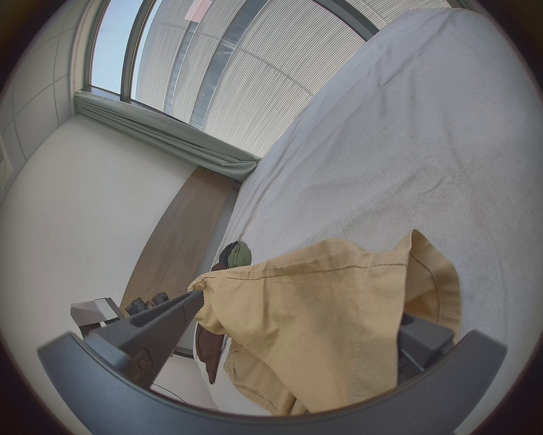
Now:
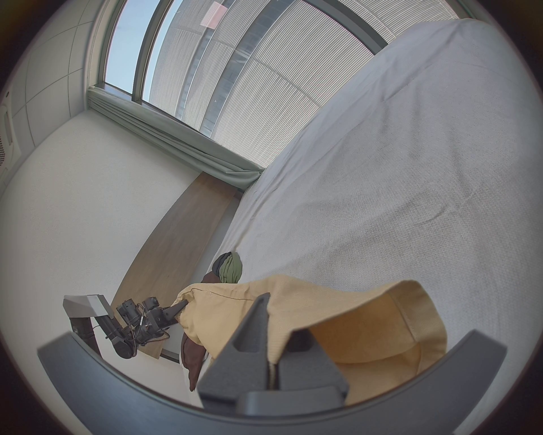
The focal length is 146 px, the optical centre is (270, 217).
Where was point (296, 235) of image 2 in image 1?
[307, 216]
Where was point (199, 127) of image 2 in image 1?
[189, 122]
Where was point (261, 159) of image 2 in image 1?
[254, 148]
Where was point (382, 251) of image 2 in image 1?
[392, 219]
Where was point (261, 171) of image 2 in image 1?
[258, 160]
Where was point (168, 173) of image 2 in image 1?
[163, 170]
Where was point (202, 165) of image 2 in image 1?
[198, 159]
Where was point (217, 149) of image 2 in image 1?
[212, 141]
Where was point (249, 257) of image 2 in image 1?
[257, 244]
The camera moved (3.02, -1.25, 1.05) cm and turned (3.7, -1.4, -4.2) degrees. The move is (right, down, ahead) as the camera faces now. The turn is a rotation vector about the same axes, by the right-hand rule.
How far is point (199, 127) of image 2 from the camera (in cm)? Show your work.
Same point in image 1: (189, 122)
Lens distortion: too large to triangulate
Depth by eye ≈ 111.7 cm
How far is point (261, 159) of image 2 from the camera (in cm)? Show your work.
Same point in image 1: (254, 148)
Lens distortion: small
With the camera's turn undone = (254, 148) rotated by (-3.7, 1.4, 4.2) degrees = (263, 159)
Parallax in x = 263 − 261 = 2 px, too small to triangulate
Depth by eye ≈ 124.6 cm
